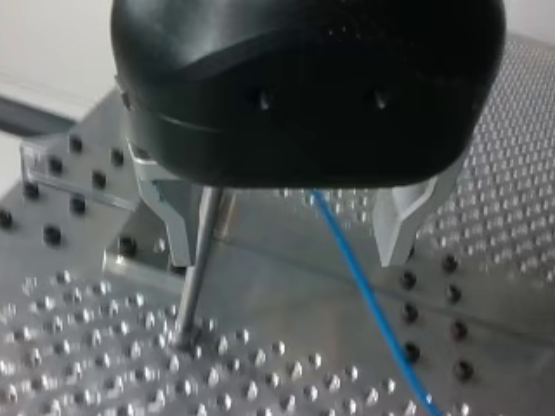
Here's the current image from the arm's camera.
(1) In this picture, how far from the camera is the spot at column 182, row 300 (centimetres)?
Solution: approx. 25.1 centimetres
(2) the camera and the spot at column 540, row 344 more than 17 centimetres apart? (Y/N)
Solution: Y
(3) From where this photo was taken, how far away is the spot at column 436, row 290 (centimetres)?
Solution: approx. 34.9 centimetres
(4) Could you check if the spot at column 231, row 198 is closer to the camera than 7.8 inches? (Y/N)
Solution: N
